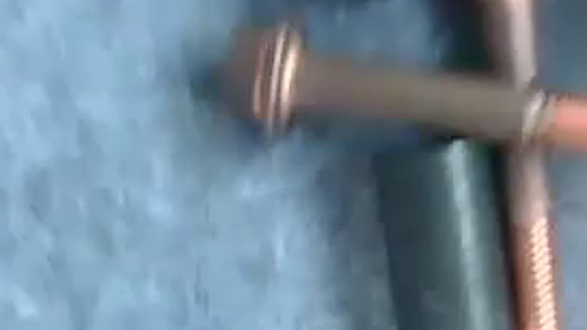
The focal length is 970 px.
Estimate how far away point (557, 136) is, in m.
0.139
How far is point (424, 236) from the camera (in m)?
0.145
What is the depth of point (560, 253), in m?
0.159
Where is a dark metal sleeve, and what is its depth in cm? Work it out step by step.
Position in the image: (437, 186)
Edges: (389, 263), (500, 247)
Size in the image = sqrt((500 - 389)**2 + (263 - 247)**2) = 112 px
Physical size ~ 1.7 cm
Depth = focal length * physical size / size in the image = 970 * 1.7 / 112 = 14.7 cm
